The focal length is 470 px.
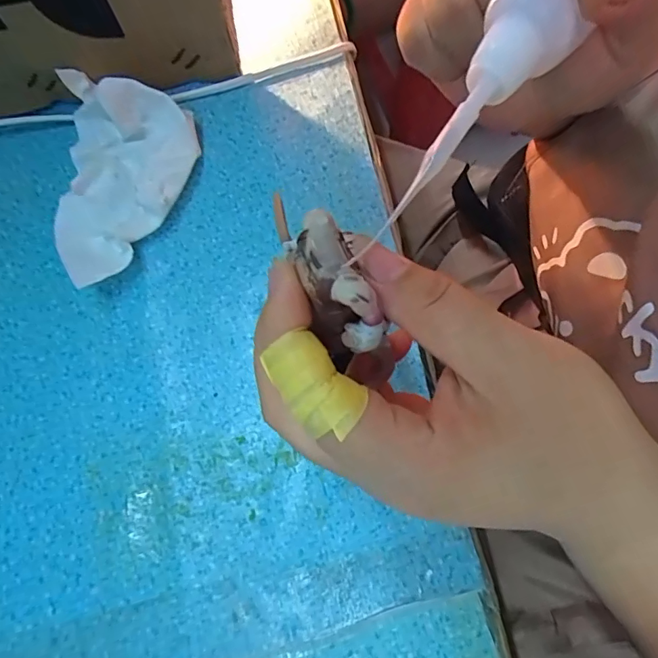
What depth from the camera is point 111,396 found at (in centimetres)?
24.1

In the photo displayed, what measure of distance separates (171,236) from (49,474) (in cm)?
13.7

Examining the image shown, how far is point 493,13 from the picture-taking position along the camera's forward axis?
0.13 m

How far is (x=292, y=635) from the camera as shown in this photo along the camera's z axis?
0.20 m

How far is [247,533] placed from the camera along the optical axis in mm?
218

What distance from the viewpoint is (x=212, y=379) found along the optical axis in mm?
241

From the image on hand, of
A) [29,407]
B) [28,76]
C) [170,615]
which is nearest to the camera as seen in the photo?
[170,615]

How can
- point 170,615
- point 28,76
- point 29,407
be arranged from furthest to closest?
1. point 28,76
2. point 29,407
3. point 170,615

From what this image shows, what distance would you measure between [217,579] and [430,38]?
235 millimetres

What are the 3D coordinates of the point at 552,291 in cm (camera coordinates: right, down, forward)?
(12.2, -2.1, 25.5)

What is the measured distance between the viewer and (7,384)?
245 millimetres

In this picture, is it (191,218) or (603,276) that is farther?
(191,218)

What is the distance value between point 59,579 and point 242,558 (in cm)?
8.5

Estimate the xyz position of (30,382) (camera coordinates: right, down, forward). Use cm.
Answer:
(-15.4, 2.8, 24.5)

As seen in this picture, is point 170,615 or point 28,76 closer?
point 170,615

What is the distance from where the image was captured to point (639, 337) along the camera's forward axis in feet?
0.58

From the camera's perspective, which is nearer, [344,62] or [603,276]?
[603,276]

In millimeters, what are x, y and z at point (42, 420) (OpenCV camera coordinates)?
(-145, 46, 239)

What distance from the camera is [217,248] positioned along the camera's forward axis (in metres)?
0.26

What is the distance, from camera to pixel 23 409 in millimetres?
241

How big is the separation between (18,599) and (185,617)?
0.08 metres

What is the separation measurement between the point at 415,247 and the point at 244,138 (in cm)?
23.0
